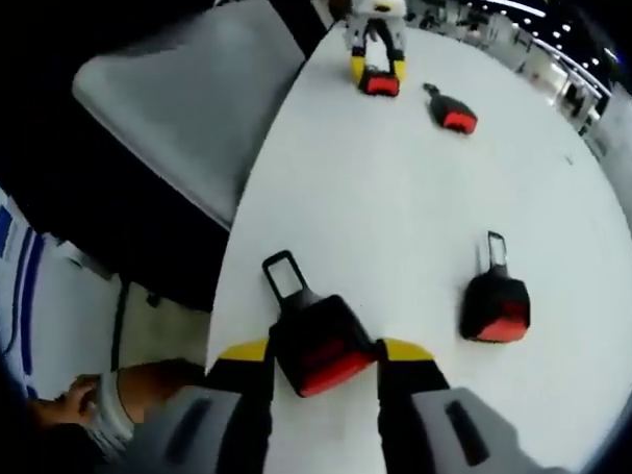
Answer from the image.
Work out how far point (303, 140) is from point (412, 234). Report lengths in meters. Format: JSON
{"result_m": 0.147}
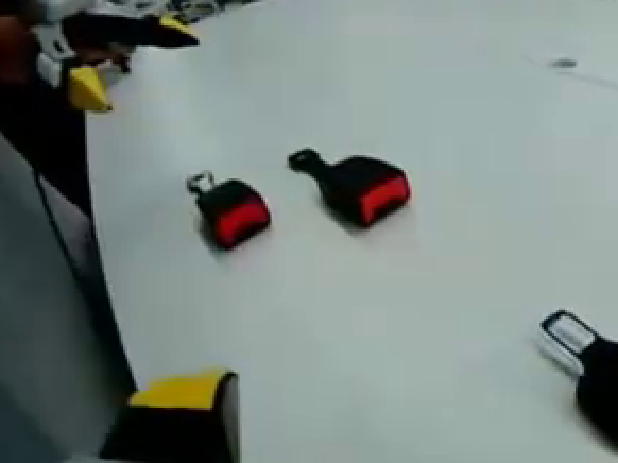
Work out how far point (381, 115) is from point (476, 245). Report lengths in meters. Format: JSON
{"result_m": 0.251}
